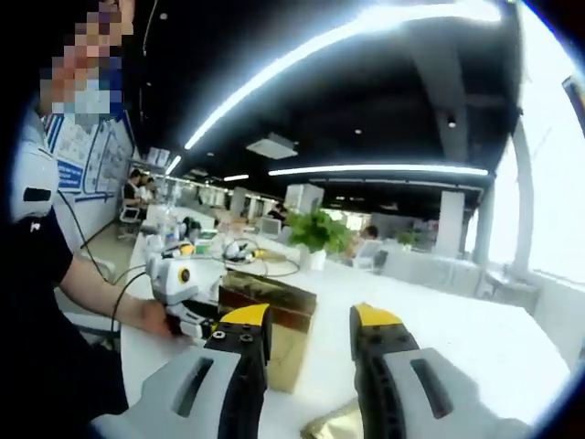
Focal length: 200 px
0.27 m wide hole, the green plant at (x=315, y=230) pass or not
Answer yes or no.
Yes
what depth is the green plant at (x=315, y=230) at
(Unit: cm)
95.5 cm
